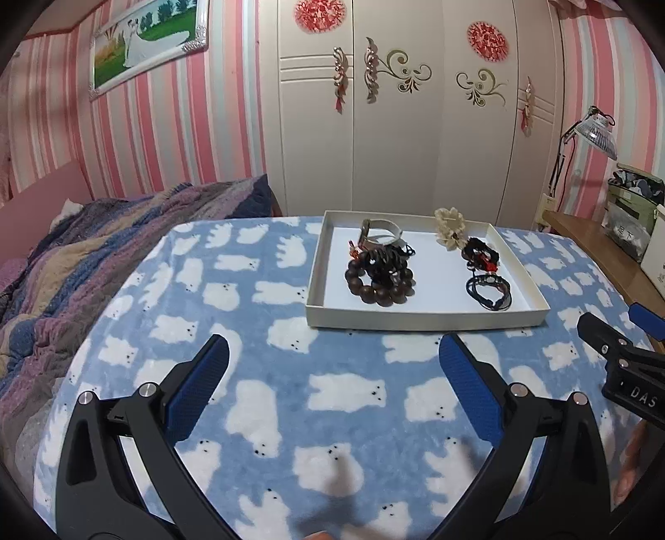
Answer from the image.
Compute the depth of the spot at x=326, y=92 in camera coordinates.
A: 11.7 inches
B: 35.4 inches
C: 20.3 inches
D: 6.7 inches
B
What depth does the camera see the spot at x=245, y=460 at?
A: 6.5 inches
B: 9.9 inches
A
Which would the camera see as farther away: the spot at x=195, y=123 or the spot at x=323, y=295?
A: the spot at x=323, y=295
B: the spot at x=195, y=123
B
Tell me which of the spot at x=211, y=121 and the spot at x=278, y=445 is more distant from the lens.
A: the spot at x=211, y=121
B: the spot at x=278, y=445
A
